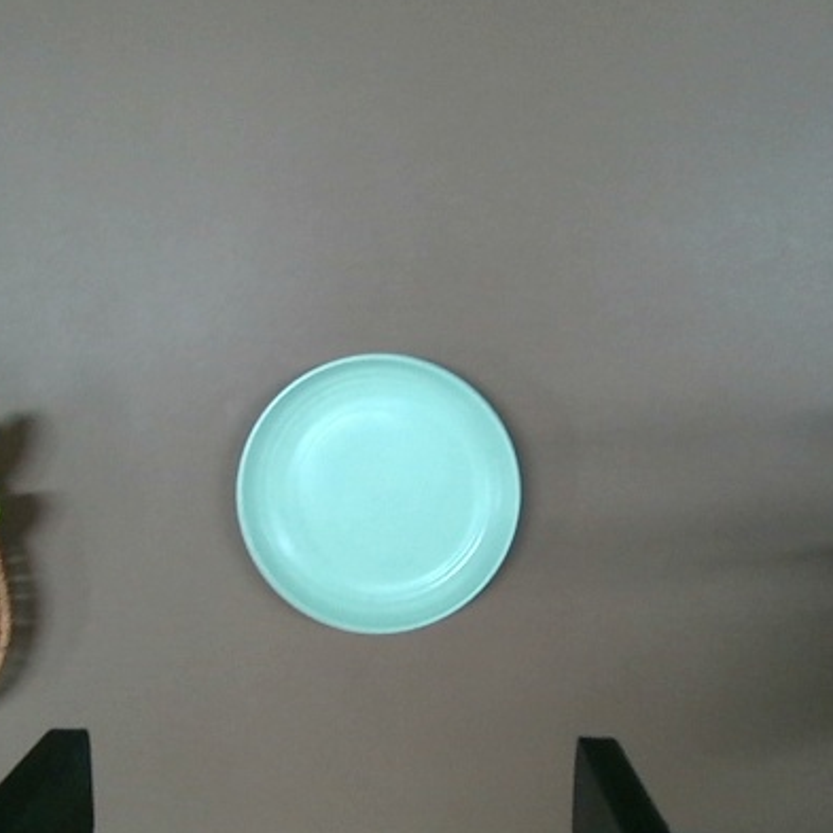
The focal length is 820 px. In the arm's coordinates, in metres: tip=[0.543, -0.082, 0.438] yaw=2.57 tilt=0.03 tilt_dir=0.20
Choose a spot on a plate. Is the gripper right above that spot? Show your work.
Plate: at (376, 469)
Going straight down, the gripper lands at: (385, 493)
Offset right in the picture: about -0.007 m
Offset up in the picture: about 0.018 m
Picture right, in the arm's axes = (cos(yaw), sin(yaw)) = (cos(2.57), sin(2.57)) = (-0.841, 0.541)
Picture up, in the arm's axes = (-sin(yaw), cos(yaw)) = (-0.541, -0.841)
Move = offset right * picture right + offset up * picture up = -0.007 * (-0.841, 0.541) + 0.018 * (-0.541, -0.841) = (-0.004, -0.019) m
Target = tip + move = (0.543, -0.082) + (-0.004, -0.019) = (0.539, -0.101) m
Distance to move = sqrt((-0.004)^2 + (-0.019)^2) = 0.019 m
Lined up (within 0.02 m)? 0.019 < 0.02, so yes
